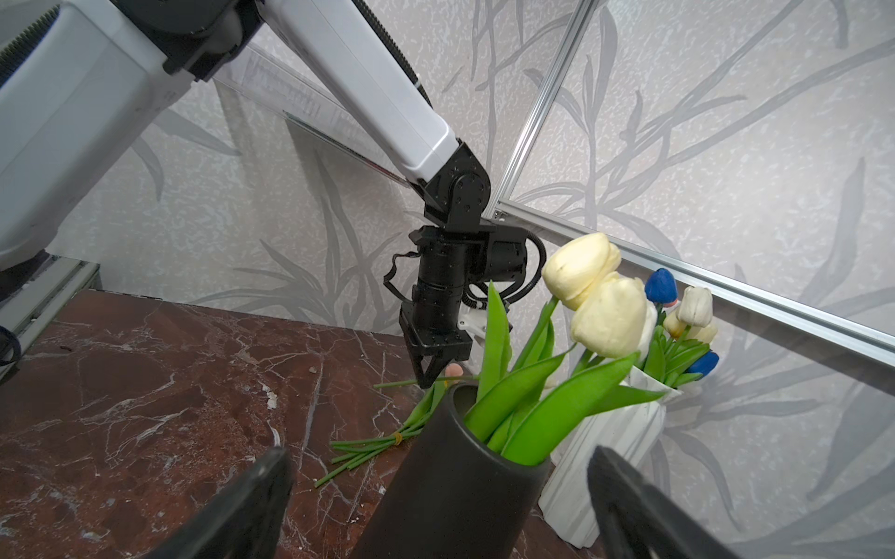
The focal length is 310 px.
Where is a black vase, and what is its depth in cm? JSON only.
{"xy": [458, 501], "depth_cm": 16.9}
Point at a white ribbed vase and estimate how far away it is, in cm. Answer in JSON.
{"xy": [626, 429], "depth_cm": 39.8}
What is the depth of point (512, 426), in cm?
17.7
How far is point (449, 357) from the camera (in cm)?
37.1
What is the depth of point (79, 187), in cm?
22.7
